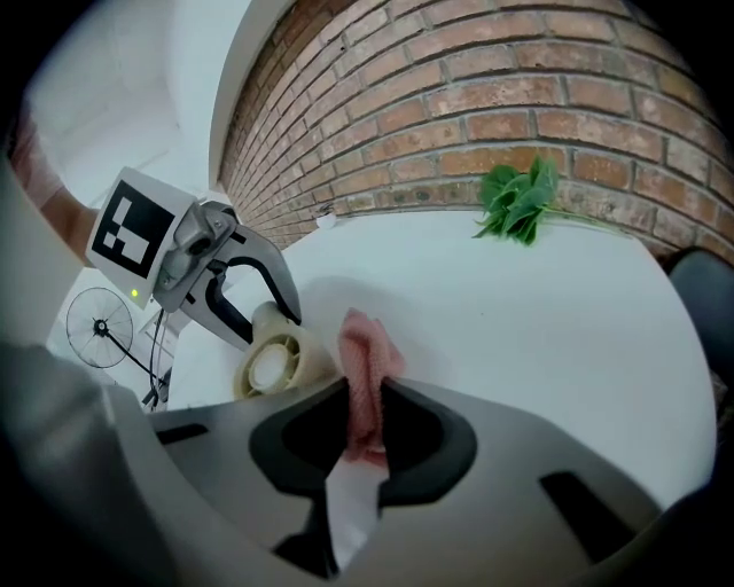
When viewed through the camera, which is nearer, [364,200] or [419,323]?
[419,323]

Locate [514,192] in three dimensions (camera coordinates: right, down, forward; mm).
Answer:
(186, -127, 164)

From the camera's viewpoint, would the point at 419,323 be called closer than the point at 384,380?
No

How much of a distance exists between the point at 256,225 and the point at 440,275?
159.3 centimetres

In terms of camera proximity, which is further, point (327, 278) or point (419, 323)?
point (327, 278)

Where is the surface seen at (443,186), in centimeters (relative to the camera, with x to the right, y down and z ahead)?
(15.4, -21.6, 30.7)

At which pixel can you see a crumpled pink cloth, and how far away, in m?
[367,364], 0.097 m

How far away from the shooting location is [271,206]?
0.867 metres

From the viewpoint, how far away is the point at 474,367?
0.333 feet

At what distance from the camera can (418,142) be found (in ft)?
0.905

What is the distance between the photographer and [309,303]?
0.224m

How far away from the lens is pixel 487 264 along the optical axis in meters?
0.172

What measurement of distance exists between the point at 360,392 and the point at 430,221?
0.320m

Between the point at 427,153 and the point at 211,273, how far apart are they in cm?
39.6

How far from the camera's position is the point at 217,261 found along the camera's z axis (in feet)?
0.406

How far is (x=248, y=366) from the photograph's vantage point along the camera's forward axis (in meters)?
0.120

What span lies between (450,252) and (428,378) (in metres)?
0.166

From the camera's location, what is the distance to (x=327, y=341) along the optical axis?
0.163 metres
